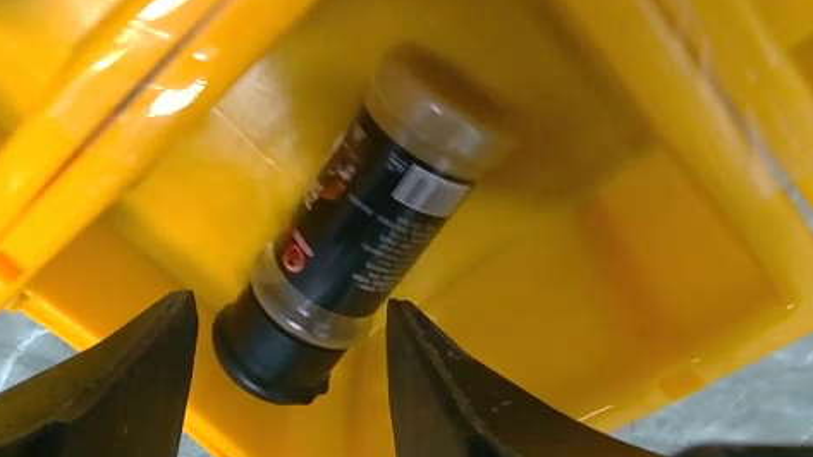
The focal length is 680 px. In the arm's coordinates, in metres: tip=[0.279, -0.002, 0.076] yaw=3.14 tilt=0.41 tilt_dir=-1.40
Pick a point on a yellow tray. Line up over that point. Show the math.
Yellow tray: pixel (97, 141)
Spot straight below the gripper: (304, 244)
Gap right in the picture ≈ -0.034 m
Gap up in the picture ≈ 0.042 m
Picture right, in the arm's axes = (cos(yaw), sin(yaw)) = (cos(3.14), sin(3.14)) = (-1.000, 0.002)
Picture up, in the arm's axes = (-sin(yaw), cos(yaw)) = (-0.002, -1.000)
Move = gap right × picture right + gap up × picture up = -0.034 × (-1.000, 0.002) + 0.042 × (-0.002, -1.000) = (0.034, -0.042) m
New position = tip + move = (0.279, -0.002) + (0.034, -0.042) = (0.313, -0.044) m
Distance to move = √(0.034² + (-0.042)²) = 0.054 m
Already lined up (within 0.02 m)? 0.054 ≥ 0.02, so no
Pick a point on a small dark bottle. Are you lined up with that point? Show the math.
Small dark bottle: pixel (428, 133)
Spot straight below the gripper: (304, 244)
Gap right in the picture ≈ 0.030 m
Gap up in the picture ≈ 0.032 m
Picture right, in the arm's axes = (cos(yaw), sin(yaw)) = (cos(3.14), sin(3.14)) = (-1.000, 0.002)
Picture up, in the arm's axes = (-sin(yaw), cos(yaw)) = (-0.002, -1.000)
Move = gap right × picture right + gap up × picture up = 0.030 × (-1.000, 0.002) + 0.032 × (-0.002, -1.000) = (-0.030, -0.032) m
New position = tip + move = (0.279, -0.002) + (-0.030, -0.032) = (0.249, -0.034) m
Distance to move = √((-0.030)² + (-0.032)²) = 0.044 m
Lined up (within 0.02 m)? 0.044 ≥ 0.02, so no
